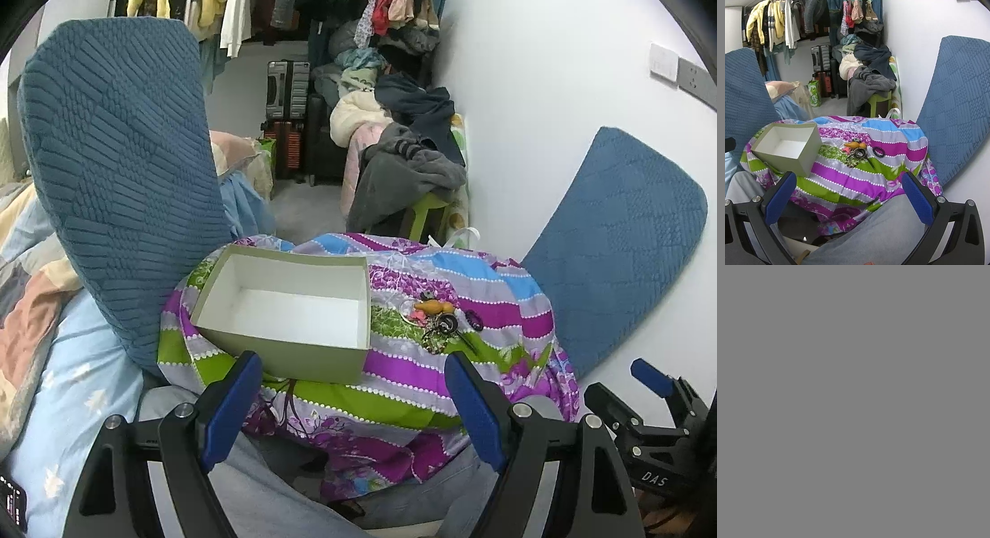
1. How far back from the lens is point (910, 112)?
approximately 84 cm
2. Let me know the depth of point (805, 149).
approximately 37 cm
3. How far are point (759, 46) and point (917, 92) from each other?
approximately 179 cm
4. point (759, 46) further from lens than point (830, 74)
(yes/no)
no
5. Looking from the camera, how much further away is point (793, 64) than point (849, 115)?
approximately 82 cm
